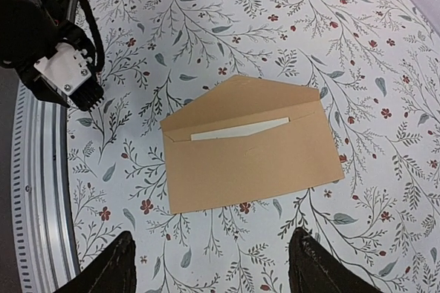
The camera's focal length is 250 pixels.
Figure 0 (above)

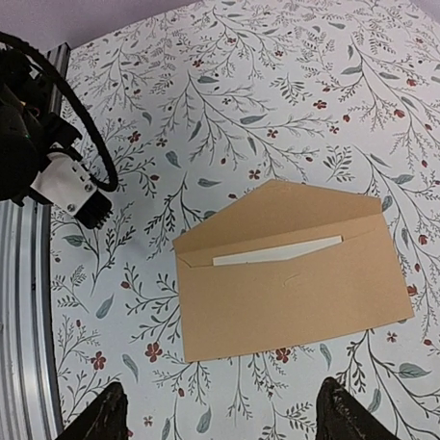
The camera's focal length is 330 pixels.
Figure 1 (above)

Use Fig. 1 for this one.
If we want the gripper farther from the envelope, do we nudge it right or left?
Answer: left
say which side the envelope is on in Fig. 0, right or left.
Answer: right
